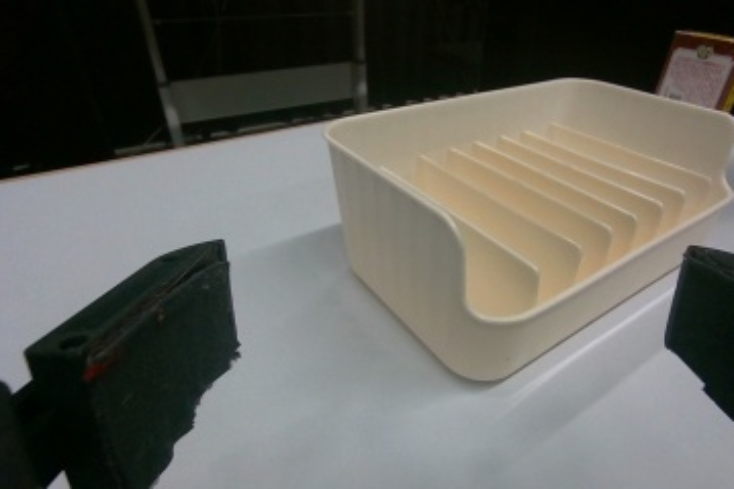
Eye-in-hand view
Question: Give a pixel on any box, and its distance along the optical axis in centimeters. (Use "missing" if it's out of view.)
Answer: [710, 66], 37.1 cm

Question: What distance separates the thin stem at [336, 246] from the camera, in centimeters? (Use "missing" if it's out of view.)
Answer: missing

Question: Is the width of the tray at [405, 221] above 40 cm? (Use "missing" if it's out of view.)
Answer: no

